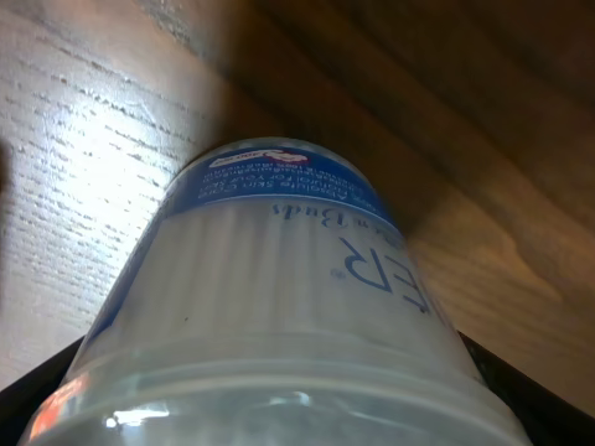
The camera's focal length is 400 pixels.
Between the spot at pixel (460, 117) and the spot at pixel (470, 243), the one that comes first in depth is the spot at pixel (460, 117).
Of the spot at pixel (392, 36) and the spot at pixel (436, 177), the one farther from the camera is the spot at pixel (436, 177).
As far as I can tell, the spot at pixel (493, 45) is 0.10 meters from the camera.
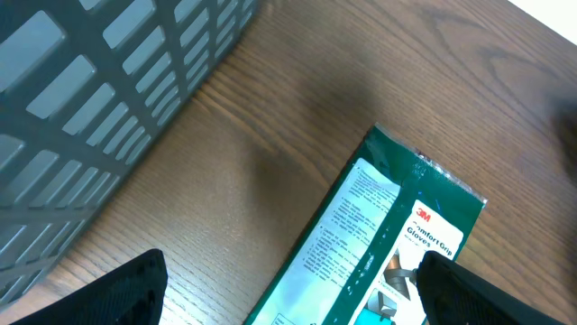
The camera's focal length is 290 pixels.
Between the spot at pixel (323, 159) and the spot at pixel (77, 302), the one that comes first in depth is the spot at pixel (77, 302).
As far as I can tell, the spot at pixel (456, 181) is 0.31 meters from the camera.
